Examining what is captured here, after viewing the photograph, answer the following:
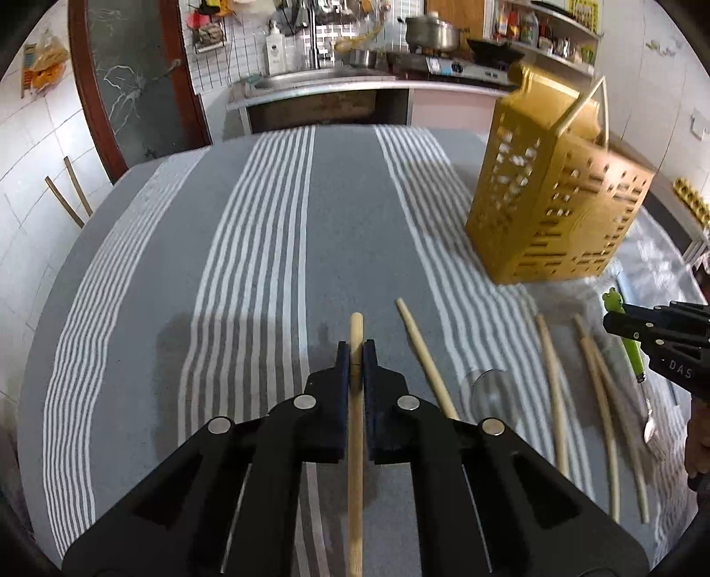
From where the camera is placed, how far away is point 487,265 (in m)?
0.207

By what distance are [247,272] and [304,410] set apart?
0.513 ft

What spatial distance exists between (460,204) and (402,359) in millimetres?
183

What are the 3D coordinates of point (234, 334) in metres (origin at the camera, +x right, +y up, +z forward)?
(-0.083, -0.035, 0.172)

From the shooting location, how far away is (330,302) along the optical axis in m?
0.189

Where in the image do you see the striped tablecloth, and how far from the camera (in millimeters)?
(266, 249), 221 millimeters

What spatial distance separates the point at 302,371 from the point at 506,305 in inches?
6.15

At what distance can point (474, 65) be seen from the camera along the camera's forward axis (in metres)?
0.794

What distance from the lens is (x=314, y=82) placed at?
26.49 inches

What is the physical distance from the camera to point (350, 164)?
309mm

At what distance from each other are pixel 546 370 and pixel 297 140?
0.405 meters

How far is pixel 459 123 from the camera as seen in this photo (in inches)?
38.18

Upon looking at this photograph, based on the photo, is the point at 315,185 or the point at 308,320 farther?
the point at 315,185

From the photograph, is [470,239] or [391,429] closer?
[391,429]

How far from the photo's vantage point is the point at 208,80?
2.869 feet

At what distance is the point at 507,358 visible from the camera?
16.1cm

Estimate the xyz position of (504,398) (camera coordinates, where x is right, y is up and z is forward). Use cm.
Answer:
(9.5, -7.3, 14.4)
